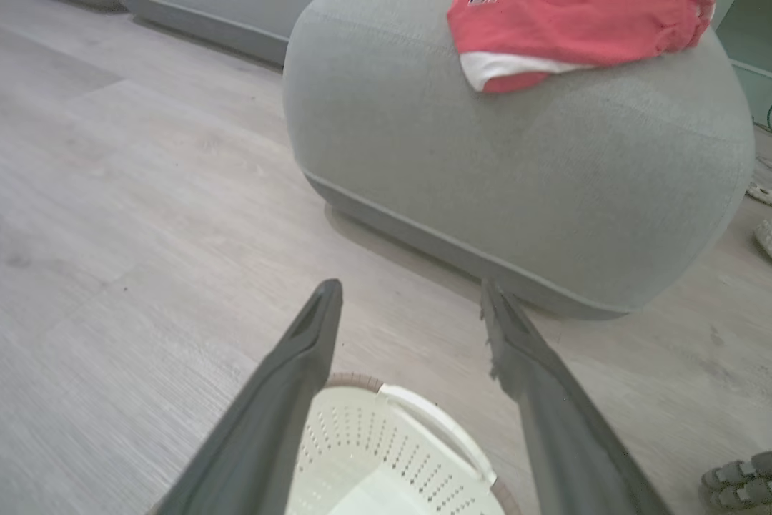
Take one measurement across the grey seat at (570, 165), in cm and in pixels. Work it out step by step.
Actual span ≈ 56.7 cm
Edge pixels: (289, 135), (748, 184)
Span in pixels = √((748 - 289)² + (184 - 135)²) = 462 px
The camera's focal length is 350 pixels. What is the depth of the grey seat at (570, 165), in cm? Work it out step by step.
Distance = focal length × actual span / span in pixels = 350 × 56.7 / 462 = 43.0 cm
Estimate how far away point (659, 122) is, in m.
0.32
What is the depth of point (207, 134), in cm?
81.4
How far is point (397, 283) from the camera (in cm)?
59.2
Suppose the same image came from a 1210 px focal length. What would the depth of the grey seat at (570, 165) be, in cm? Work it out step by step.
Distance = focal length × actual span / span in pixels = 1210 × 56.7 / 462 = 148.5 cm
